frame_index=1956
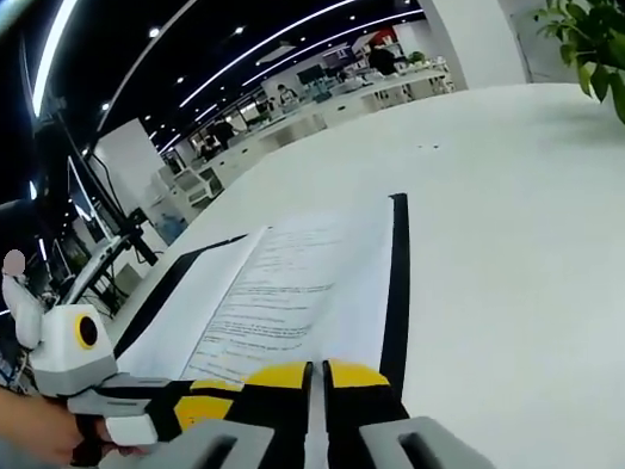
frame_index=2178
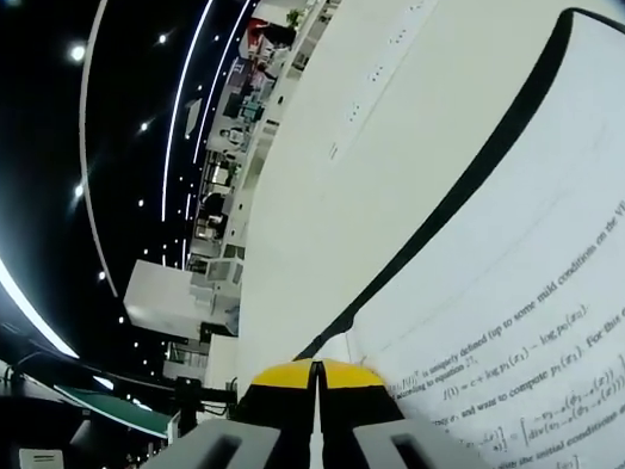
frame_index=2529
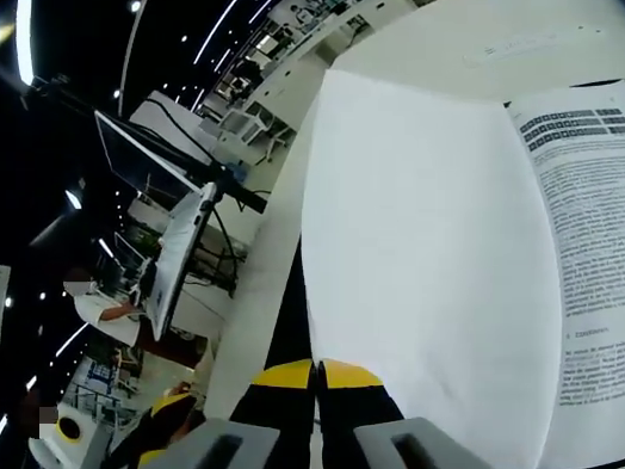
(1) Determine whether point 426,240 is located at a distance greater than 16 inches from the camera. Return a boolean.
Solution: False
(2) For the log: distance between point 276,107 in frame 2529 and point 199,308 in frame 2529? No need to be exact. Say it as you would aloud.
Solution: Eighty-four inches.
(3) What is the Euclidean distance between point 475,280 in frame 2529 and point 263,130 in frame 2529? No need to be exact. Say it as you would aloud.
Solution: One hundred twenty inches.
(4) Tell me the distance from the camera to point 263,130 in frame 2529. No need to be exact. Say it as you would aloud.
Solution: One hundred eleven inches.
